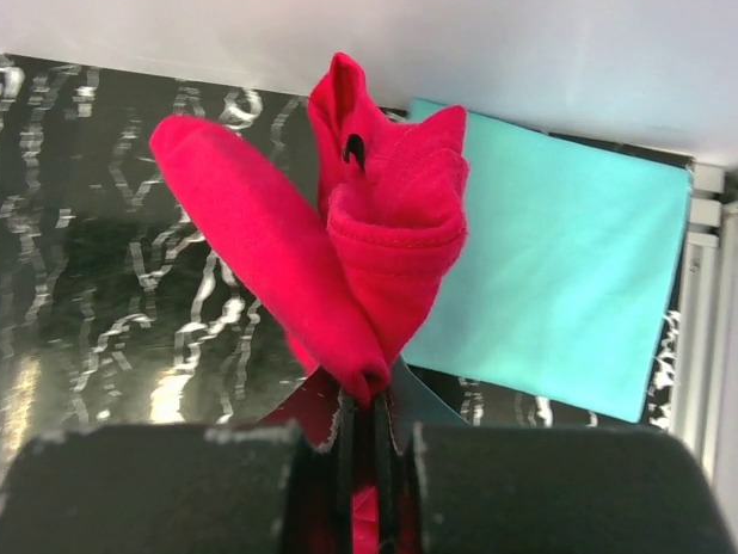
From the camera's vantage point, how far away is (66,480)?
32mm

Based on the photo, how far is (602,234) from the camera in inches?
13.94

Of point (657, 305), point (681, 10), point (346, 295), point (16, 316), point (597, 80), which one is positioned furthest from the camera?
point (16, 316)

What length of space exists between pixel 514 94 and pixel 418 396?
12.01 inches

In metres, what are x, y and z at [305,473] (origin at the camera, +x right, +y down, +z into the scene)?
(-0.006, 0.018, 0.043)

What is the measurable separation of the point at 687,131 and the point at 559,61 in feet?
0.452

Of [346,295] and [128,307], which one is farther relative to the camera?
[128,307]

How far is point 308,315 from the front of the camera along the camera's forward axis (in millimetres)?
117

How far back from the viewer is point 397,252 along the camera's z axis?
0.115m

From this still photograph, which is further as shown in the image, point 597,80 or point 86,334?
point 86,334

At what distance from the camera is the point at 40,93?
39.3 cm

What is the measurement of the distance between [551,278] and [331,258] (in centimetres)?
26.9

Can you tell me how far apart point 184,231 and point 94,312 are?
0.319 feet

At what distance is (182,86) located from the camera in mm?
393

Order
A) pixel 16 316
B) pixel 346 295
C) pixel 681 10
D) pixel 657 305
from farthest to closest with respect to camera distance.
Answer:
pixel 16 316 → pixel 657 305 → pixel 681 10 → pixel 346 295

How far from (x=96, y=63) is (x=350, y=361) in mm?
411

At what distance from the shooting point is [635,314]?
34.7 cm

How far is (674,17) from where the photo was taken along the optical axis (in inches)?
9.19

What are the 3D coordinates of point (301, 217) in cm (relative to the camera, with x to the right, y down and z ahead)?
(-1.9, -1.7, 13.6)

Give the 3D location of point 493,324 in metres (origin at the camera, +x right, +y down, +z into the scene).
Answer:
(0.094, 0.036, 0.353)

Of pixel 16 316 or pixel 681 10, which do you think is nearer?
pixel 681 10

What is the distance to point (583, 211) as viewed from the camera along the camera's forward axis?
1.171 ft

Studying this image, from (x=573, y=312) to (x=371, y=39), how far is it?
0.787ft
